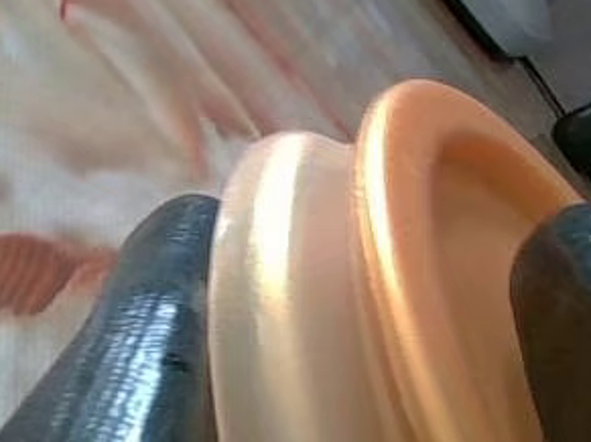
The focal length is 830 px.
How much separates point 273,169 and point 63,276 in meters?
0.068

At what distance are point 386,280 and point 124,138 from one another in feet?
0.399

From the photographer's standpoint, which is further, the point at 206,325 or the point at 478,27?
the point at 478,27

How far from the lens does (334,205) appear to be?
0.098 meters

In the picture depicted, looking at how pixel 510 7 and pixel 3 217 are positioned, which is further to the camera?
pixel 510 7

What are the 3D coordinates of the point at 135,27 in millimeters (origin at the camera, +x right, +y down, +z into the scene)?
(-44, -53, 228)

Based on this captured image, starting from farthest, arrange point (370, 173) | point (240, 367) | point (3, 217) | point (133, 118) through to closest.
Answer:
1. point (133, 118)
2. point (3, 217)
3. point (370, 173)
4. point (240, 367)

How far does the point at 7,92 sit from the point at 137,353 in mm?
117

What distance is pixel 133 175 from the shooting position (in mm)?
188

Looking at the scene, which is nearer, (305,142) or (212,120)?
(305,142)

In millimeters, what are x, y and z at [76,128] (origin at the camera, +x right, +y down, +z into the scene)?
(-48, -20, 181)

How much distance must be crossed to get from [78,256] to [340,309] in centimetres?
8.9

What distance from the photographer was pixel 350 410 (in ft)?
0.255

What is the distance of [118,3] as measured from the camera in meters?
0.228

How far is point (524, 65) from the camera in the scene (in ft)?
2.608

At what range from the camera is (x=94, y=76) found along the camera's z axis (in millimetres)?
198

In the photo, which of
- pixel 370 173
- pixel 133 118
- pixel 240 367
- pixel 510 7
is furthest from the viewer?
pixel 510 7

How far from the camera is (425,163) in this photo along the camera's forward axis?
0.367ft

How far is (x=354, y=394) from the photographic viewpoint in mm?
79

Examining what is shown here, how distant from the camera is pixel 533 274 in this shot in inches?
3.73

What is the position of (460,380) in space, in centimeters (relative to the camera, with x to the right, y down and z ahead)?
(1.6, 1.6, 8.0)

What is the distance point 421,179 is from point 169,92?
12.8cm
